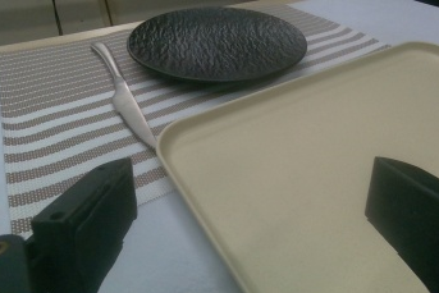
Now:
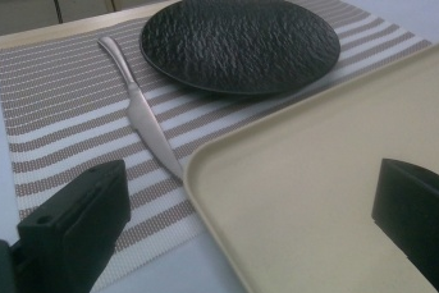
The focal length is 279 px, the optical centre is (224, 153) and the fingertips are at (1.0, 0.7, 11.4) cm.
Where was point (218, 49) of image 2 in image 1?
[198, 51]
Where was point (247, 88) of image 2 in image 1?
[221, 78]
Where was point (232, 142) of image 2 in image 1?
[204, 120]
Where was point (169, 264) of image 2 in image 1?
[139, 217]
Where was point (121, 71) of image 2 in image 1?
[110, 68]
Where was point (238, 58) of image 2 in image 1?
[216, 57]
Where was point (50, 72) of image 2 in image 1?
[45, 70]
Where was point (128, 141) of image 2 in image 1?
[111, 122]
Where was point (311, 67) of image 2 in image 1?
[280, 62]
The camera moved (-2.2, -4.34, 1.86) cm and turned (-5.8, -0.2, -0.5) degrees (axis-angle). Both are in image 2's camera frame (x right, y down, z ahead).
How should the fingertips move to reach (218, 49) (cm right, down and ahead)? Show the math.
In image 1: (198, 51)
Lens distortion: small
Without the rotation = (198, 51) rotated by (5.8, 0.2, 0.5) degrees = (199, 17)
Disparity in y = 17 − 49 = -32 px
Pixels from centre = 17 − 153 = -136 px
Depth = (focal length × move down − pixels from centre × move ahead) ÷ disparity = (279 × (-4.34) − (-136) × 1.86) ÷ (-32) = (-1210.86 − (-252.96)) ÷ (-32) = -957.9 ÷ (-32) = 29.9 cm
Right of the camera ≈ -0.6 cm
Down from the camera ≈ -11.3 cm
Offset = (right, down, depth) − fingertips = (-0.6, -11.3, 29.9) − (1.0, 0.7, 11.4) = (-1.6, -12.0, 18.5) cm
Would closing now pinch that exact spot? no
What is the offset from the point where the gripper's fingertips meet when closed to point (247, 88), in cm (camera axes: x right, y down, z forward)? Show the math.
In image 1: (221, 78)
Lens distortion: small
Without the rotation = (221, 78) rotated by (5.8, 0.2, 0.5) degrees = (223, 47)
Disparity in y = 47 − 88 = -41 px
Pixels from centre = 47 − 153 = -106 px
Depth = (focal length × move down − pixels from centre × move ahead) ÷ disparity = (279 × (-4.34) − (-106) × 1.86) ÷ (-41) = (-1210.86 − (-197.16)) ÷ (-41) = -1013.7 ÷ (-41) = 24.7 cm
Right of the camera = (x − centre x) × depth ÷ focal length = (247 − 224) × 24.7 ÷ 279 = 2.0 cm
Down from the camera = (y − centre y) × depth ÷ focal length = (88 − 153) × 24.7 ÷ 279 = -5.8 cm
Offset = (right, down, depth) − fingertips = (2.0, -5.8, 24.7) − (1.0, 0.7, 11.4) = (1.0, -6.5, 13.3) cm
Would closing now pinch that exact spot? no
